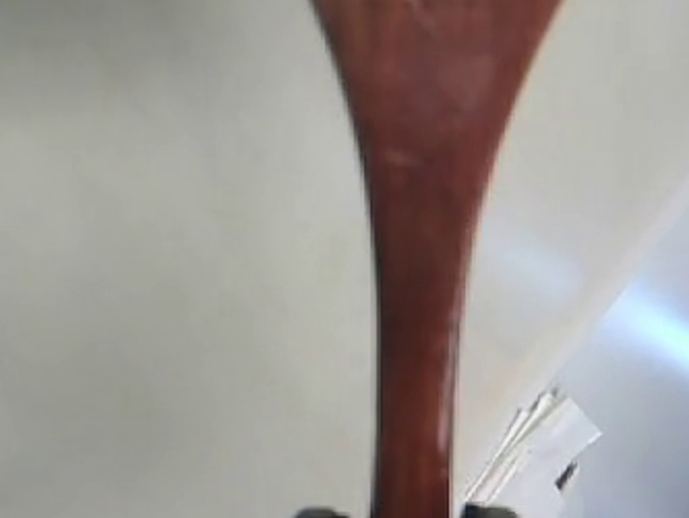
**Tell me which of the point at 125,183 and the point at 665,320 sits nearer to the lens.**
the point at 125,183

**How far is the point at 290,96 from me, looking through this camera (millimeters)? Roughly is fine.**
258 millimeters

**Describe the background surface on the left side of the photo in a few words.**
A plain, pale off-white surface

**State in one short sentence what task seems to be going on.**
A gripper seems to be holding or reaching for a reddish-brown wooden utensil.

**What's the depth to the point at 416,270 (millimeters)? Roughly is fine.**
93 millimeters

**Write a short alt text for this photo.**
Reddish-brown wooden utensil against a pale background

**am i right that the point at 663,286 is further from camera than the point at 272,224**
yes

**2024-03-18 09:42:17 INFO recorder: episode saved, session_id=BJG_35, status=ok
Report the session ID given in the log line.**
The session ID is BJG_35.

